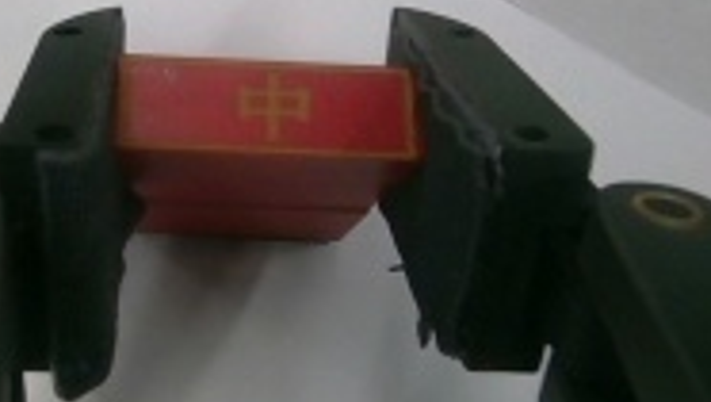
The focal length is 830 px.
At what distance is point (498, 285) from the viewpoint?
0.084m

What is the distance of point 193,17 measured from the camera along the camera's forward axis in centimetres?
13.3

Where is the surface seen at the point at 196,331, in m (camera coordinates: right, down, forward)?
(-0.024, 0.019, 0.121)

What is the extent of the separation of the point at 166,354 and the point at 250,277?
17 millimetres

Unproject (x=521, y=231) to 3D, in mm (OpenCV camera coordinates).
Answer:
(15, 3, 81)

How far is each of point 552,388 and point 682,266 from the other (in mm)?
21

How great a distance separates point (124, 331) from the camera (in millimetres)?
119

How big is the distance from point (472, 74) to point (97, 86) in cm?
3.8

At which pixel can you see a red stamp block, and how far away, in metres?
(265, 143), 0.083 metres

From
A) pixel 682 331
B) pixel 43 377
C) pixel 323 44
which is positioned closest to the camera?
pixel 682 331

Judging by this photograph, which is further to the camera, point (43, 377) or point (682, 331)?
point (43, 377)

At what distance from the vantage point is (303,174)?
90 mm

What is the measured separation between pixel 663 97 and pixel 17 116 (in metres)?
0.111

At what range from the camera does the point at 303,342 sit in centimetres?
12.4

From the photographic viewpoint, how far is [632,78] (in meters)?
0.148

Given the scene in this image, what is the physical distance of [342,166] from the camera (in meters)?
0.088

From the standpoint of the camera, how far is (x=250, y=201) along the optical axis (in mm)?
99

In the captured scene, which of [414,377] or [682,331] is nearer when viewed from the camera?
[682,331]
